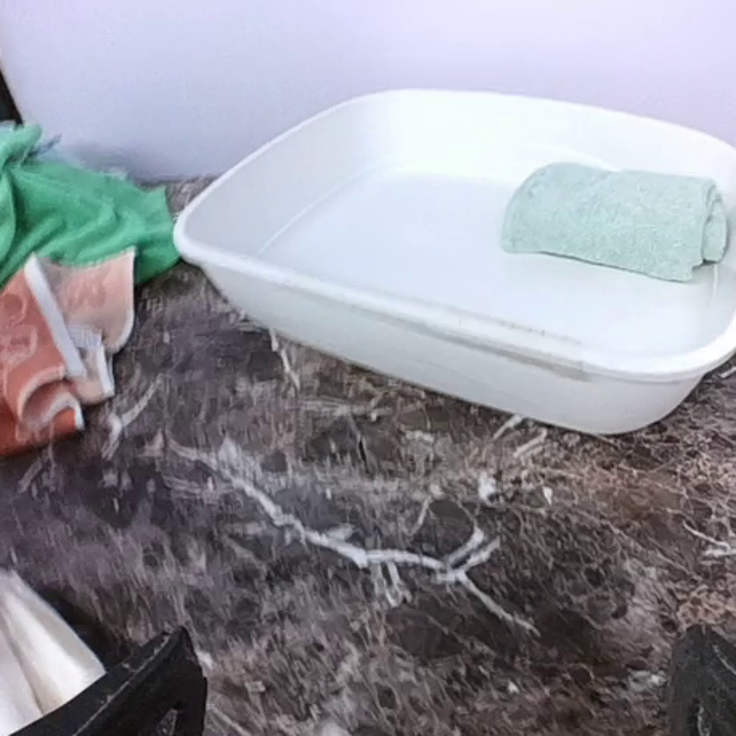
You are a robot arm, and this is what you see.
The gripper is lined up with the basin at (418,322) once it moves 0.8 cm left and 0.8 cm up.
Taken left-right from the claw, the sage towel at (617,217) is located 12.0 cm right.
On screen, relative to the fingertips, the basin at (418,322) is higher.
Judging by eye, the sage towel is 33.8 cm from the camera.
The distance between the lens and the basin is 24.5 cm.
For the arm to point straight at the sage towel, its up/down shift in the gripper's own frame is 4.2 cm up.
